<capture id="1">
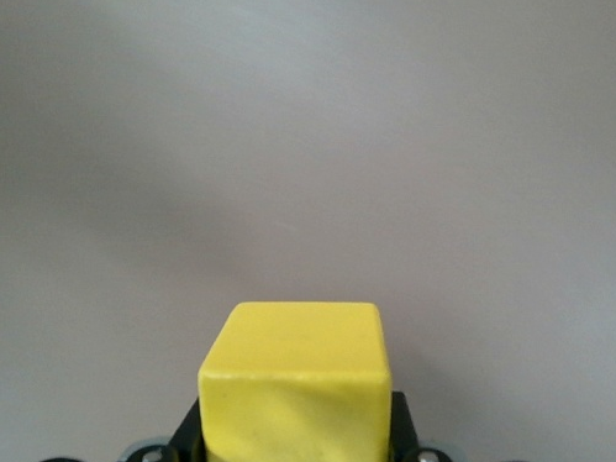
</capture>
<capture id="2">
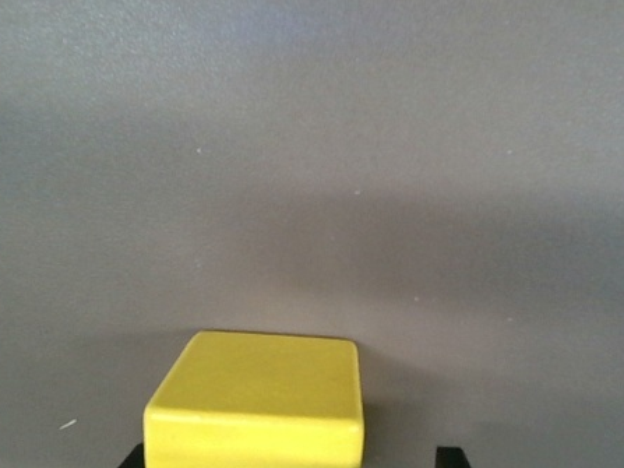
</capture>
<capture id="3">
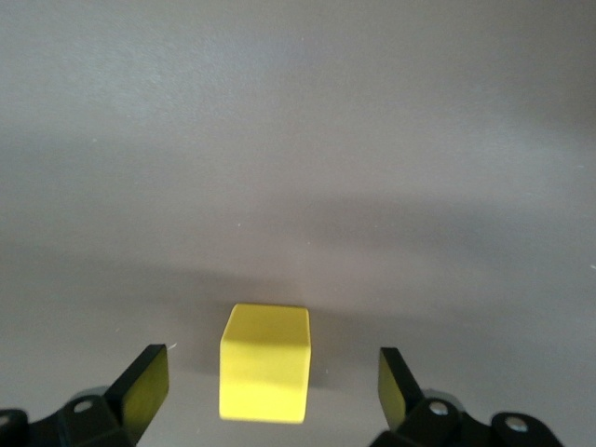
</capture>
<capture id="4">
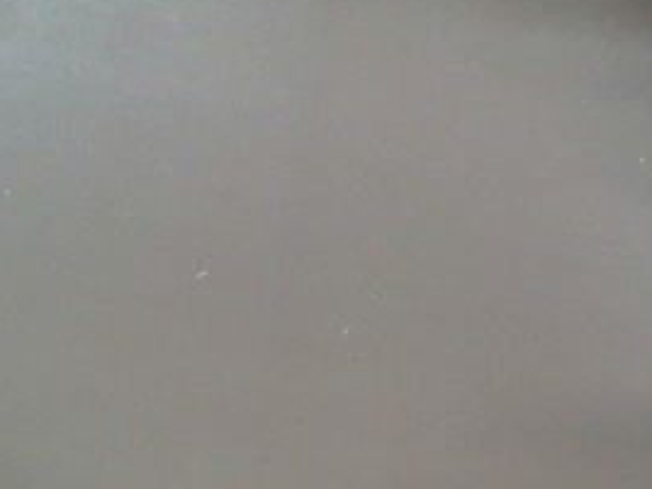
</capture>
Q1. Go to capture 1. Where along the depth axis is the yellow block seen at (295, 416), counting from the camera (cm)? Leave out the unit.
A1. 12.2

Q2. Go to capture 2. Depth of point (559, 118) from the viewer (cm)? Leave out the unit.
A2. 14.8

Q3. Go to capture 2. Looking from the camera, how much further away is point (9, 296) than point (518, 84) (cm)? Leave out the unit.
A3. 2.3

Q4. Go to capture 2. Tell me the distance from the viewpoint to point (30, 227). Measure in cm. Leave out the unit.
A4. 16.5

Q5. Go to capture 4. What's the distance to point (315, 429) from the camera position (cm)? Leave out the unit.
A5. 60.6

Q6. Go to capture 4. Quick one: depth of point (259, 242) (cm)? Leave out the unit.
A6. 59.6

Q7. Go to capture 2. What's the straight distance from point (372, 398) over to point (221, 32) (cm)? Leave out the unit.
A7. 11.6

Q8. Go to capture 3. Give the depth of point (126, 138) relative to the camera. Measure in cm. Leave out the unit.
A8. 21.8

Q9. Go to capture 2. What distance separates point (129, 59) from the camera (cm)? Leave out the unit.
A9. 15.3

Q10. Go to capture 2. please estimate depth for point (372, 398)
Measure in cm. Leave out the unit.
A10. 16.9

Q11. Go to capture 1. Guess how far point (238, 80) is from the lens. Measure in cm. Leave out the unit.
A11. 29.4

